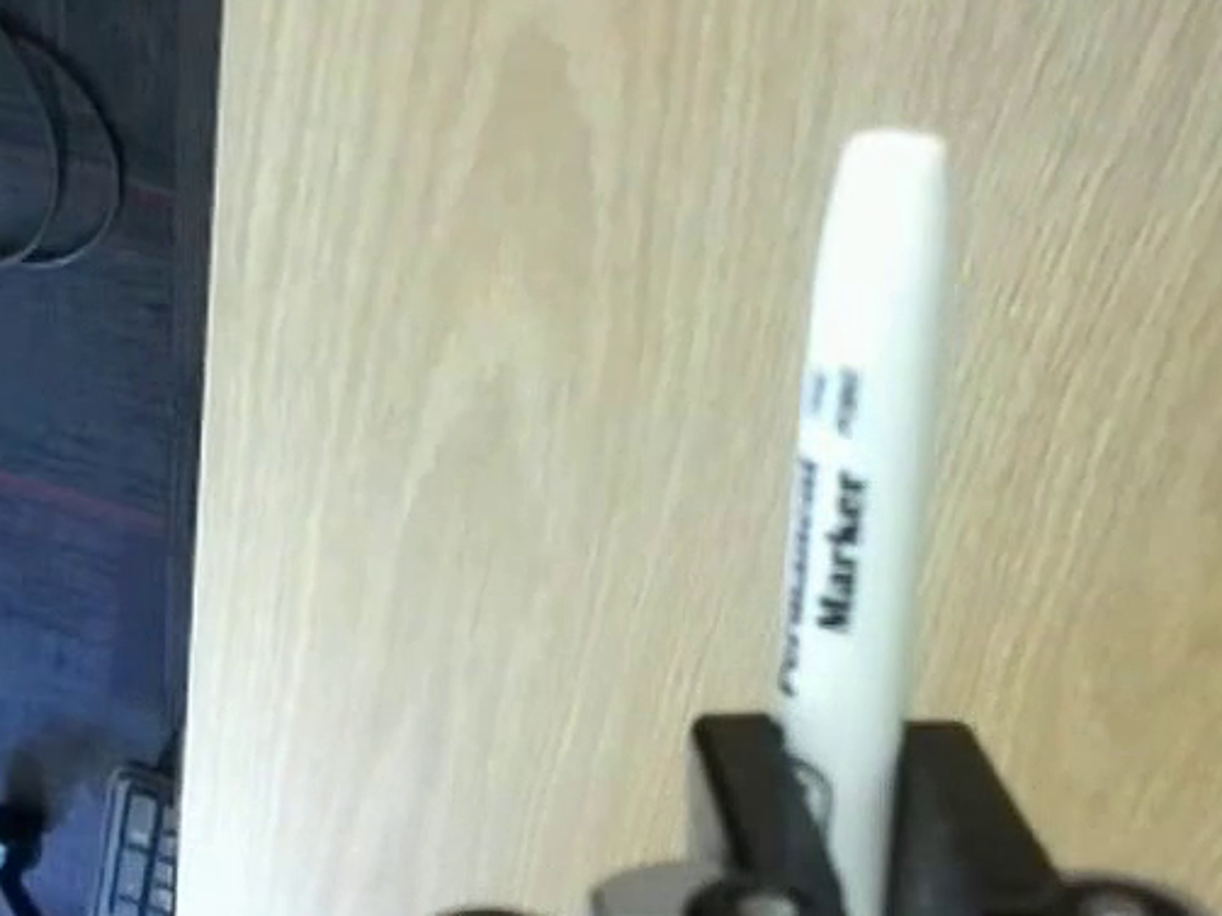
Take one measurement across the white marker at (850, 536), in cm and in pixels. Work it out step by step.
Real span ≈ 1.2 cm
Edges: (791, 531), (921, 544)
Apparent span = √((921 − 791)² + (544 − 531)²) = 131 px
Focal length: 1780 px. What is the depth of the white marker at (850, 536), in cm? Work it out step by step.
Distance = focal length × real span / apparent span = 1780 × 1.2 / 131 = 16.3 cm
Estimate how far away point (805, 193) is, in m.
0.48
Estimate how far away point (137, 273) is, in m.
1.48
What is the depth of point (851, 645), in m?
0.16
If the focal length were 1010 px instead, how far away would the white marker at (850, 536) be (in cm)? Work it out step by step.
Distance = focal length × real span / apparent span = 1010 × 1.2 / 131 = 9.3 cm
